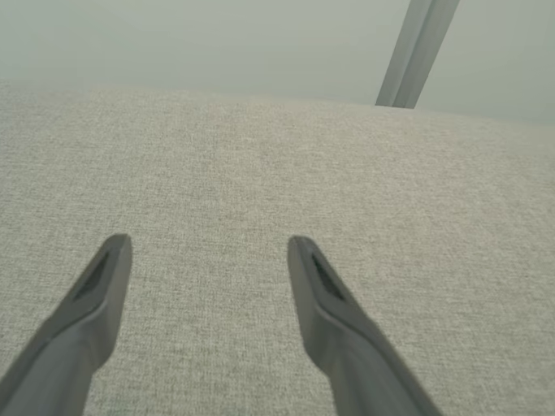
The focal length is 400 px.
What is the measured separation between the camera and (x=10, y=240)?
186 mm

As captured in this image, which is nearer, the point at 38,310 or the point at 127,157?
the point at 38,310

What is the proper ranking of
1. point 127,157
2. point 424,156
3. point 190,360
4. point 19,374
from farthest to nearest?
1. point 424,156
2. point 127,157
3. point 190,360
4. point 19,374

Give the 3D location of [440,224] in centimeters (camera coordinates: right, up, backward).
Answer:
(9.5, -1.0, -25.9)

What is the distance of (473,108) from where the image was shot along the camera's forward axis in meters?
0.773

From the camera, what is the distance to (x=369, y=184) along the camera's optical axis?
28.0cm

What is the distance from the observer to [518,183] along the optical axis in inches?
12.50

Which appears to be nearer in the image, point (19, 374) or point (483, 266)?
point (19, 374)

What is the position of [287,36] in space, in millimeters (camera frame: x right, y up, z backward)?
(13, 272, -653)

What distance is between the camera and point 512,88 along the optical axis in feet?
2.482

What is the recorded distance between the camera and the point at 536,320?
21.3cm

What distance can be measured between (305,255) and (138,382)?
0.319 feet

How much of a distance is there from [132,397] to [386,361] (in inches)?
4.40

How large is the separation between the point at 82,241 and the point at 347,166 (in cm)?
18.6

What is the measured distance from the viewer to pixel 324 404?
15.9 cm

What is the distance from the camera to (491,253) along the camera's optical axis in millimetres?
246

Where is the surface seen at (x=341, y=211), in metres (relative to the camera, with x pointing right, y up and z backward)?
(0.037, -0.002, -0.251)

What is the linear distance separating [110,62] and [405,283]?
0.609 meters

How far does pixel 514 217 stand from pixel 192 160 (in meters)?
0.208

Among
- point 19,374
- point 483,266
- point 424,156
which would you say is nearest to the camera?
point 19,374

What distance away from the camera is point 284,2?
0.624m

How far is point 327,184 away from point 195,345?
146 mm

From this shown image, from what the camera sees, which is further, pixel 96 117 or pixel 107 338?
pixel 96 117
